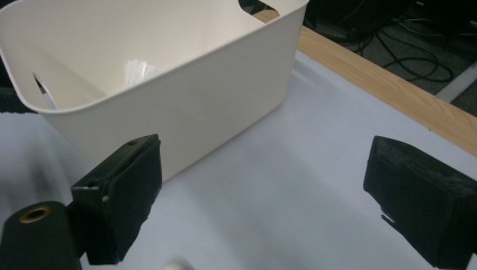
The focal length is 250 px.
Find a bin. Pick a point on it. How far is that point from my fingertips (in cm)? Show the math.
Where the fingertips would meet: pixel (257, 149), depth ≈ 11.2 cm
Bin: pixel (170, 107), depth ≈ 19.4 cm
Ahead = object depth - fingertip depth = 19.4 - 11.2 = 8.2 cm
Right of the fingertips ≈ -6.2 cm
Down from the fingertips ≈ -2.8 cm
Straight-line distance = √(ahead² + right² + down²) = √(8.2² + (-6.2)² + (-2.8)²) = 10.7 cm
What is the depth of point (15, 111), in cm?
20.6
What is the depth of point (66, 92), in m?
0.279
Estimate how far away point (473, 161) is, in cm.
28.7
